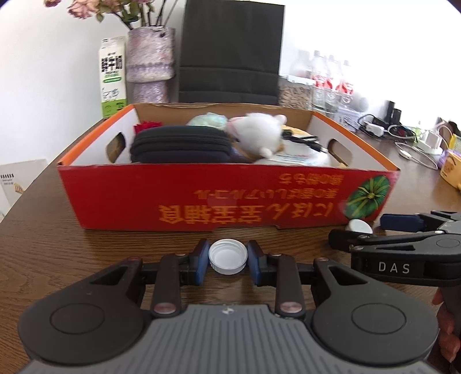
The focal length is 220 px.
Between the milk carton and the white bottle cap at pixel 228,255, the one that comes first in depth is the white bottle cap.
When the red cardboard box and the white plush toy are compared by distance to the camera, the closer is the red cardboard box.
